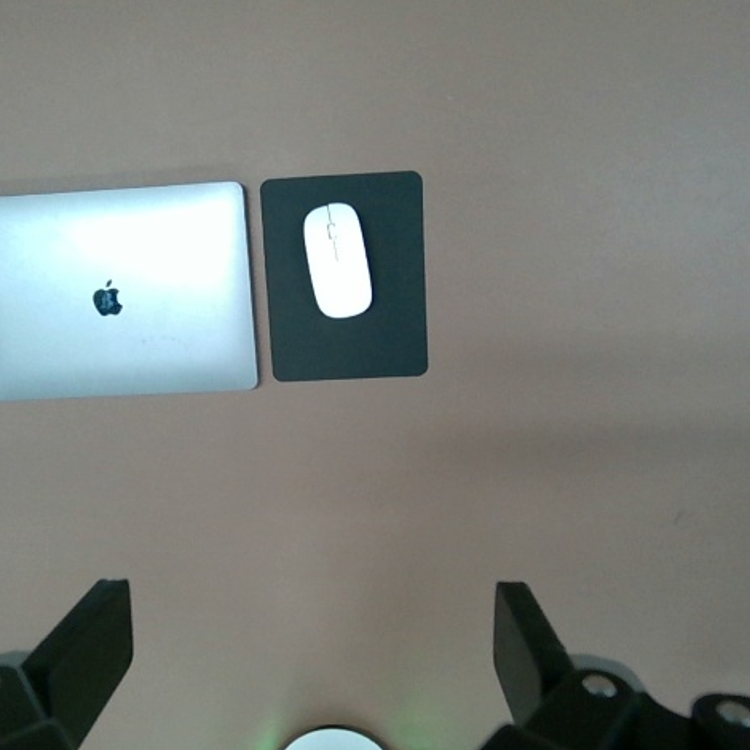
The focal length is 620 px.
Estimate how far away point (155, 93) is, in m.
0.610
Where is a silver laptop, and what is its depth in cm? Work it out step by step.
Pixel: (102, 292)
Edge pixels: (98, 192), (111, 394)
Size in the image = √((111 − 98)² + (394 − 192)²) = 202 px
True size ≈ 20.9 cm
Distance = focal length × true size / size in the image = 620 × 20.9 / 202 = 64.1 cm
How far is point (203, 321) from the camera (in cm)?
64.1
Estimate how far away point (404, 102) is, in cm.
60.7
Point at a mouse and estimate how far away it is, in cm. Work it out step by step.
Pixel: (334, 238)
Edge pixels: (326, 205), (348, 316)
Size in the image = √((348 − 326)² + (316 − 205)²) = 113 px
True size ≈ 11.2 cm
Distance = focal length × true size / size in the image = 620 × 11.2 / 113 = 61.5 cm
